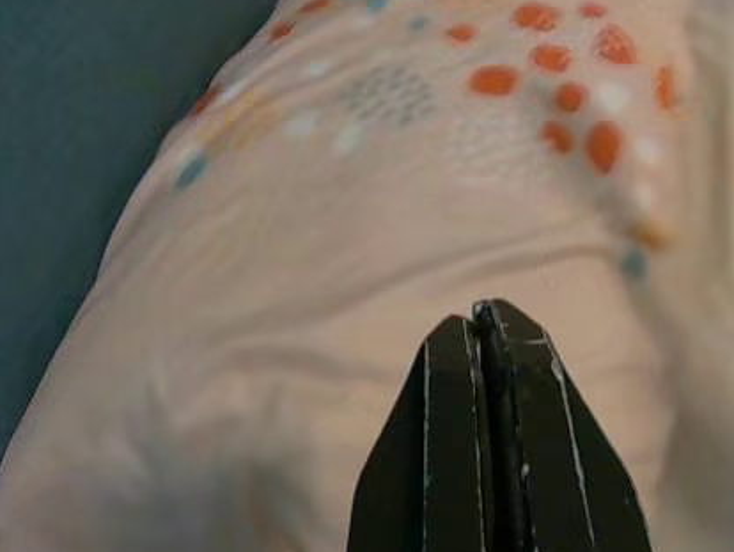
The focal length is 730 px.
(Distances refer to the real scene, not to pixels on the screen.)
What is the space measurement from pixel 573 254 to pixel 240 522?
0.728 ft

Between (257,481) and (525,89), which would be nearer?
(257,481)

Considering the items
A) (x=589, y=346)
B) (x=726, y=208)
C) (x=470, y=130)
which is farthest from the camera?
(x=726, y=208)

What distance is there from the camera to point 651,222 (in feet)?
1.42

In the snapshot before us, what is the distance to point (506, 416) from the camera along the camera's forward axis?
0.08 m

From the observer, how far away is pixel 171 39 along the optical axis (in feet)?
1.70

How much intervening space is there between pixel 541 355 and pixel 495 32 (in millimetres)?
430

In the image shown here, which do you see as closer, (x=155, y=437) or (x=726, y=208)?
(x=155, y=437)

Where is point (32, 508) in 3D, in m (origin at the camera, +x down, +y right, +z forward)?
(0.131, -0.188, 0.431)

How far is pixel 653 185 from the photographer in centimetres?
43.9

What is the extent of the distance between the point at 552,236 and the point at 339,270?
115 millimetres

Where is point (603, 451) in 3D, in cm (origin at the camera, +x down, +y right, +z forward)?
(1.9, 2.5, 7.6)

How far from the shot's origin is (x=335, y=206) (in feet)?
1.34

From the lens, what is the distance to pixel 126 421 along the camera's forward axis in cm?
40.1

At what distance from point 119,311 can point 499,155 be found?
23.4 centimetres

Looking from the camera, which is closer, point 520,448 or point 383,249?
point 520,448

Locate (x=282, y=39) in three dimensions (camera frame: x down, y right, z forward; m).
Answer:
(-0.169, -0.060, 0.527)

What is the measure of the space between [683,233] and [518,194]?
6.90 inches

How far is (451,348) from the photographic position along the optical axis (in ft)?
0.30

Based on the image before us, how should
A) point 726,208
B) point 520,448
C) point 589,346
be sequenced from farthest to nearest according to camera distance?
point 726,208, point 589,346, point 520,448

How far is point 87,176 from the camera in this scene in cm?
47.2

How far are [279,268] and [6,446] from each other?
0.21 meters

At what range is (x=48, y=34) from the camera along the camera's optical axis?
1.407ft
